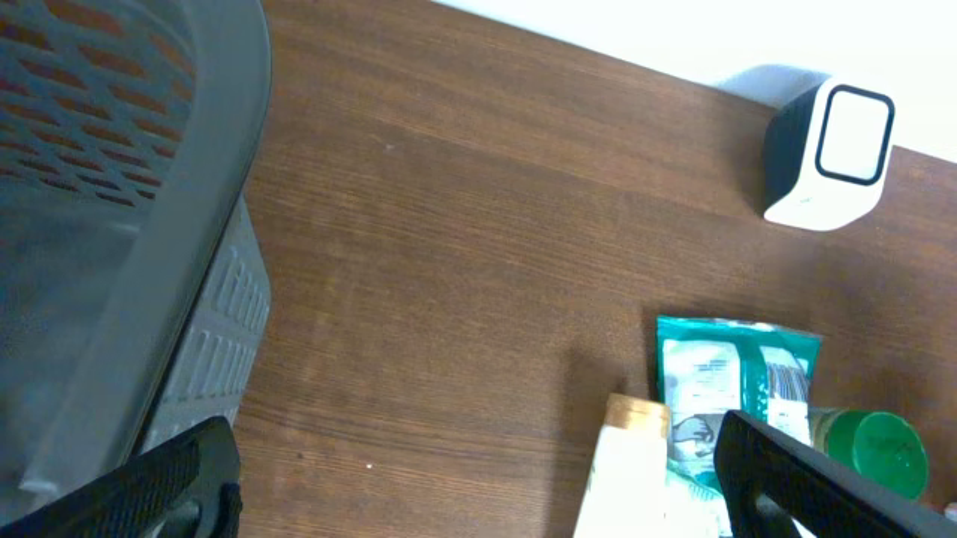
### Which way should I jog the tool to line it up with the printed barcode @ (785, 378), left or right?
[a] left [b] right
b

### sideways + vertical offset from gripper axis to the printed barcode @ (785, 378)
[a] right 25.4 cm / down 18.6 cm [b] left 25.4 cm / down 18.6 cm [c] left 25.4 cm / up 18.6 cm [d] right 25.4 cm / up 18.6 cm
a

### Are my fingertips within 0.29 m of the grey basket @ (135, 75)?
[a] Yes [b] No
a

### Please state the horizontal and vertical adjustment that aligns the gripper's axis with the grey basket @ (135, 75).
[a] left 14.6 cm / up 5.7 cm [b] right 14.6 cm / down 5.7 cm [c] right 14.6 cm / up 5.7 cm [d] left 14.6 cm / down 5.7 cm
a

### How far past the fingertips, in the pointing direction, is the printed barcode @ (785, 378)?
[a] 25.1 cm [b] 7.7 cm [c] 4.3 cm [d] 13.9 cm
a

